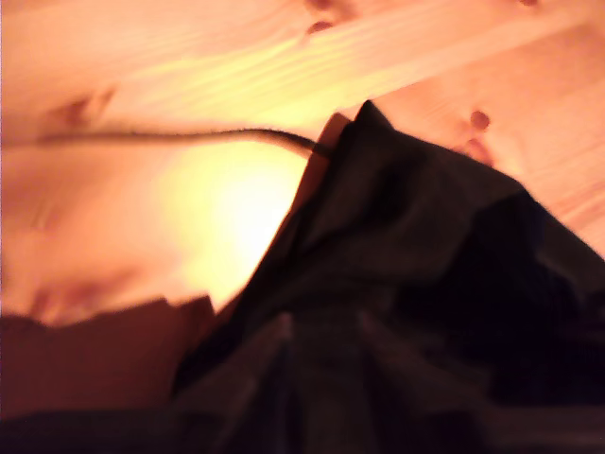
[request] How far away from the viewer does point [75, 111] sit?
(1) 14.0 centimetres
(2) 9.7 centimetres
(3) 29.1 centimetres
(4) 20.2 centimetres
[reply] (4)
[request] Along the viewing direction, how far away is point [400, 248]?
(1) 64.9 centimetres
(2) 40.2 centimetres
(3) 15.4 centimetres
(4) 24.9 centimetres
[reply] (4)
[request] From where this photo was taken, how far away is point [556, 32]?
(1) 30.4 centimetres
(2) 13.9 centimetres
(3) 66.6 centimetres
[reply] (1)
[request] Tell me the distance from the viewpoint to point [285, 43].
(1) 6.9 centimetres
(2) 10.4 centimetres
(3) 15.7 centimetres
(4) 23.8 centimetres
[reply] (4)
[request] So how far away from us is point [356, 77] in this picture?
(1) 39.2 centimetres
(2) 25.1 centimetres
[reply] (2)
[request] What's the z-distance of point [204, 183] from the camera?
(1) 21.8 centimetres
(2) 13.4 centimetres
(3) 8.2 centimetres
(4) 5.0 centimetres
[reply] (1)
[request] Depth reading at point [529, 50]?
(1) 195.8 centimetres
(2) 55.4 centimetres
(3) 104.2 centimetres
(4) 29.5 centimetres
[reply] (4)
